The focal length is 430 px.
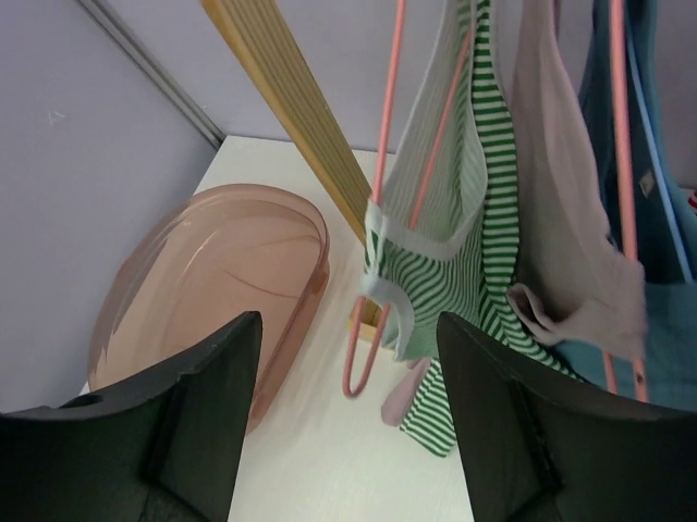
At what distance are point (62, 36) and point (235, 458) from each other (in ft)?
2.663

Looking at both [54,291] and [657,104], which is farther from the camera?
[54,291]

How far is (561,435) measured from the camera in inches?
2.40

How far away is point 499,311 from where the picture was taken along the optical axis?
0.418 m

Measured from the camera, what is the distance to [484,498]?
0.096m

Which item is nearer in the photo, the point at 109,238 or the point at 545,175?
the point at 545,175

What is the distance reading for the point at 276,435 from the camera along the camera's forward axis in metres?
0.626

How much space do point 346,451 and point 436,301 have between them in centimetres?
35.7

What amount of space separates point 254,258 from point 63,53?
1.458 ft

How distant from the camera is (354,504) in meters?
0.552

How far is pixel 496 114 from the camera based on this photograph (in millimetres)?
371

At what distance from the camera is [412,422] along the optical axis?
0.542 m

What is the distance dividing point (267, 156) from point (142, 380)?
2.802 ft

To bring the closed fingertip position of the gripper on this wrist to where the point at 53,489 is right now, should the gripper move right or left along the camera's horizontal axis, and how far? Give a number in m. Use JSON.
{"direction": "left", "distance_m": 0.034}

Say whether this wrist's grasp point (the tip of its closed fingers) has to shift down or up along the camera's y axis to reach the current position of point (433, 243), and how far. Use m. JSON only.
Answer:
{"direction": "up", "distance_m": 0.034}

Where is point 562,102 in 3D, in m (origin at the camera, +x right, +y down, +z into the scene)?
(0.126, -0.098, 0.254)

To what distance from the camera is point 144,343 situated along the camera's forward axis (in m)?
0.747

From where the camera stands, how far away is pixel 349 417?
60.3 cm

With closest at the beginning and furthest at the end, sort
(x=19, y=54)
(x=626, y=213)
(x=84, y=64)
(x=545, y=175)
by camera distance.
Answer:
(x=626, y=213)
(x=545, y=175)
(x=19, y=54)
(x=84, y=64)

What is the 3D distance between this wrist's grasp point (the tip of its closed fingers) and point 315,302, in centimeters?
50.0

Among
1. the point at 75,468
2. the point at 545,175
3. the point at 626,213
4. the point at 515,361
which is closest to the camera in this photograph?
the point at 75,468

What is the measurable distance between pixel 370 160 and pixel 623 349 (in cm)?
65.1

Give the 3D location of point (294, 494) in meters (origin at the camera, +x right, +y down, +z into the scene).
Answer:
(-0.080, 0.315, 0.582)

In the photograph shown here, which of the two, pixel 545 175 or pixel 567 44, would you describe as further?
pixel 567 44

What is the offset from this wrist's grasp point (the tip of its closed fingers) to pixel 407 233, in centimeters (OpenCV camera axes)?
(3.4, -3.9, 10.4)

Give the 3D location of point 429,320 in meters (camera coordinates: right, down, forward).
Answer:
(0.060, 0.043, 0.333)

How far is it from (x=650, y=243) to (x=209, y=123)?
88.7 centimetres
